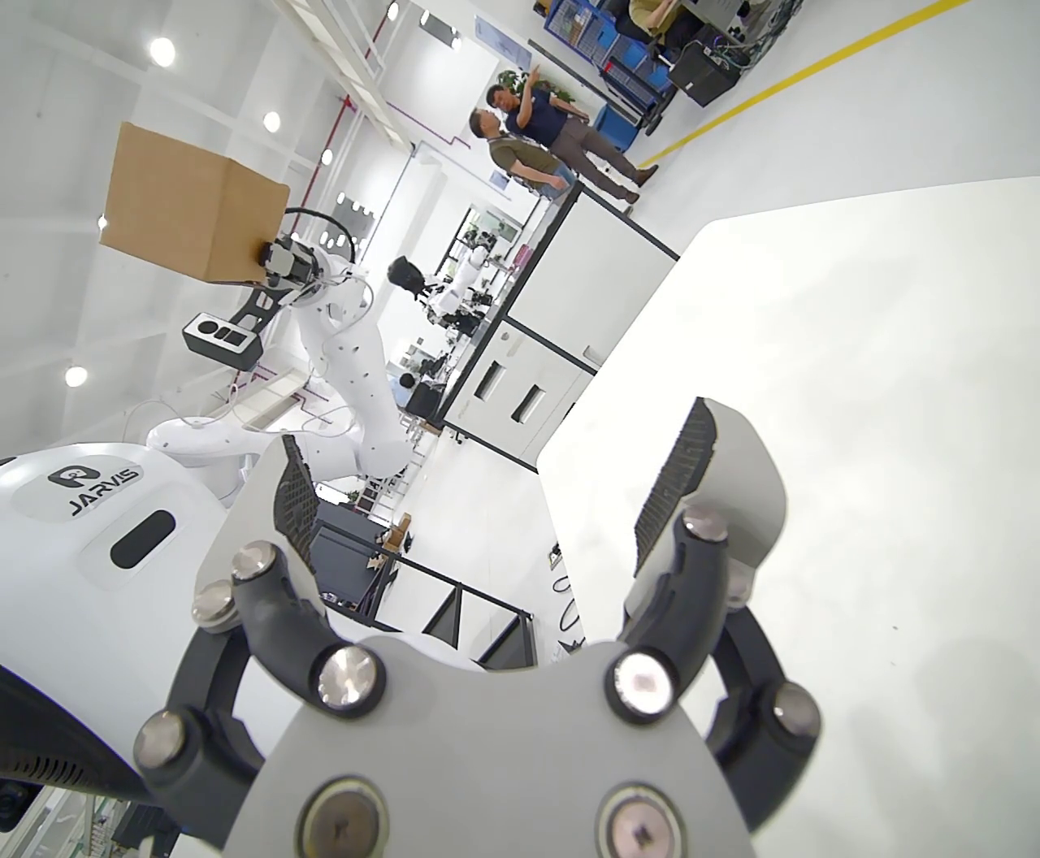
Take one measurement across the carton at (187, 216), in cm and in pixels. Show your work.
Actual span ≈ 8.1 cm
Edges: (169, 269), (210, 152)
Span in the image = √((210 - 169)² + (269 - 152)²) = 124 px
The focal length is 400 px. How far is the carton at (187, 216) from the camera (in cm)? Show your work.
Distance = focal length · actual span / span in the image = 400 · 8.1 / 124 = 26.1 cm
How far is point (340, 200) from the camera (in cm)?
542.6
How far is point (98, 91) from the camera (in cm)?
246.7
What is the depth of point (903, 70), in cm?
121.6
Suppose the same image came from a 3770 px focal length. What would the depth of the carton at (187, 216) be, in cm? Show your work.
Distance = focal length · actual span / span in the image = 3770 · 8.1 / 124 = 246.3 cm
